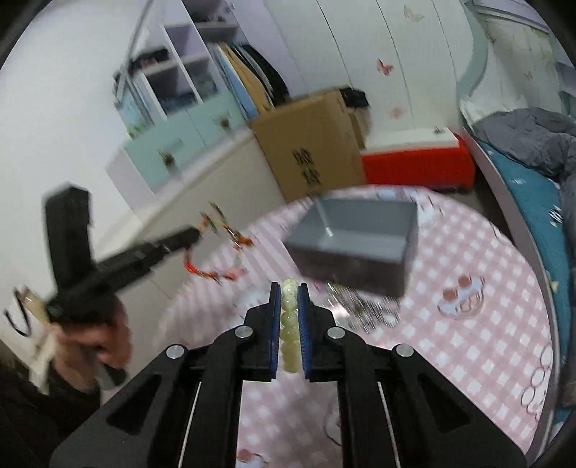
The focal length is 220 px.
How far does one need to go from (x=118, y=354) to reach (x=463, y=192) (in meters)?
1.78

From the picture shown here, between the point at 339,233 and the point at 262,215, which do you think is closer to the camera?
the point at 339,233

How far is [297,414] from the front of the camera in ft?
0.54

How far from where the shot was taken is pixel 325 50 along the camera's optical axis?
1153 millimetres

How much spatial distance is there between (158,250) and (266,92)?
4.573ft

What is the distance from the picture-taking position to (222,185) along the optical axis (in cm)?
97.0

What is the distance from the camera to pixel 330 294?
0.862 feet

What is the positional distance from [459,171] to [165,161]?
163.4cm

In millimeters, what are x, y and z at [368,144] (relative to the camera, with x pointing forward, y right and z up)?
(1348, 551, 612)

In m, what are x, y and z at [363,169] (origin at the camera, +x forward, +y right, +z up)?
(1.311, 0.484, 0.415)

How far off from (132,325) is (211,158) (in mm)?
807

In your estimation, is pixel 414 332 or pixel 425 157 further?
pixel 425 157

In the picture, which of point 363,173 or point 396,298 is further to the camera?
point 363,173

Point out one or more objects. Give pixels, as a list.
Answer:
- pale green bead bracelet (289, 323)

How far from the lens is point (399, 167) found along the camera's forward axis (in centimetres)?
124.2

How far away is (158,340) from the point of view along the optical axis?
305 millimetres

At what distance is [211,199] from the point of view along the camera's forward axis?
917 mm

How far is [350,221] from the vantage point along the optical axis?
306 mm
